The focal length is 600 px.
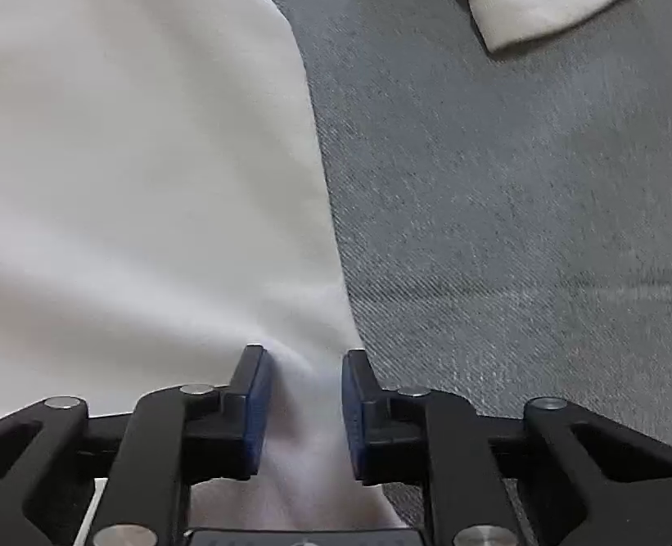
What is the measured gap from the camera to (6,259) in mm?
178

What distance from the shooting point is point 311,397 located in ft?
0.507

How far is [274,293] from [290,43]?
0.094 metres

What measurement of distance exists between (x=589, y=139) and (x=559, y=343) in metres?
0.078

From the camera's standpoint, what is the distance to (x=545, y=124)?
212 mm

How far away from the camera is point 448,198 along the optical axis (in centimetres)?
20.1

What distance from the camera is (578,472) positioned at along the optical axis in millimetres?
73

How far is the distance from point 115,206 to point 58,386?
0.198 ft

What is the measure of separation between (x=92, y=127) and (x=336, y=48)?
0.304 feet

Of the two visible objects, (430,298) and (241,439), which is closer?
(241,439)

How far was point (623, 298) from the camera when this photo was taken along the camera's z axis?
0.195m

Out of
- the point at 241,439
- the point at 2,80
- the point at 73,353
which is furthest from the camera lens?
the point at 2,80

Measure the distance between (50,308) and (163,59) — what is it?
9.5cm

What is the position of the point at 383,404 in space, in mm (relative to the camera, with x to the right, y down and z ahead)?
(8, 22, 104)

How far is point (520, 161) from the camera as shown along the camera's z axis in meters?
0.207

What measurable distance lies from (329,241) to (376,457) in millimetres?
103

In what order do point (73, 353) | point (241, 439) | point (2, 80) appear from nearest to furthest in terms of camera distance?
point (241, 439), point (73, 353), point (2, 80)

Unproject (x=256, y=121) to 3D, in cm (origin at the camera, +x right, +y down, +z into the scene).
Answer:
(-2.6, -5.0, 19.8)

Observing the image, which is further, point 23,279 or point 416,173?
point 416,173

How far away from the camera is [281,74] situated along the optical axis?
203 mm

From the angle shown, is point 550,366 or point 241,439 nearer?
point 241,439

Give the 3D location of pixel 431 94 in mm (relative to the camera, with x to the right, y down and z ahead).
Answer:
(35, -63, 212)

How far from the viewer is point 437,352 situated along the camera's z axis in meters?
0.186
